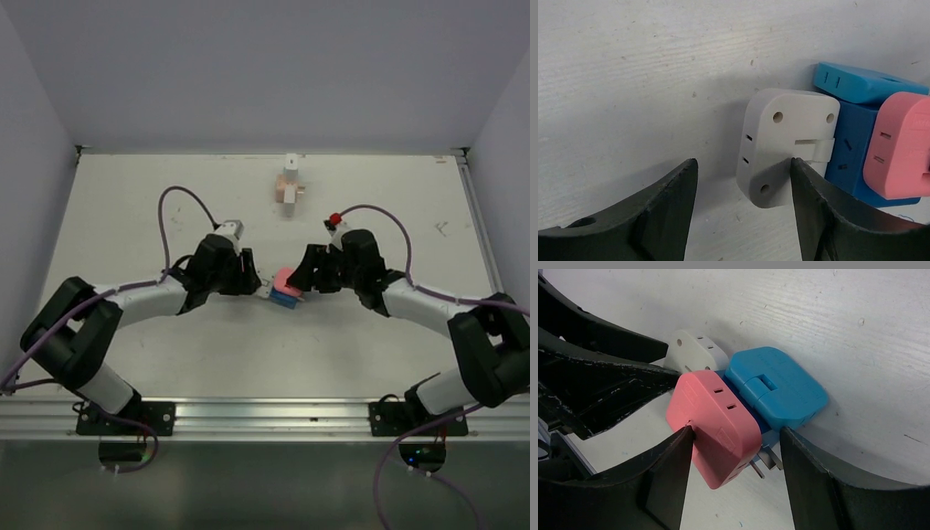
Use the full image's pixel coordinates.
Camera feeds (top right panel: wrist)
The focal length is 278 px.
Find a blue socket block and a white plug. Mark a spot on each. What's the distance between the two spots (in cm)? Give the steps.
Blue socket block: pixel (851, 150), depth ≈ 15.2 cm
White plug: pixel (787, 136), depth ≈ 14.8 cm
Offset across the image ≈ 3.7 cm
Depth offset = 15.2 − 14.8 = 0.4 cm
Distance = √(offset across the image² + depth offset²) = √(3.7² + 0.4²) = 3.7 cm
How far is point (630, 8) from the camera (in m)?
0.153
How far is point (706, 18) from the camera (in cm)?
17.1
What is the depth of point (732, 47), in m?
0.179
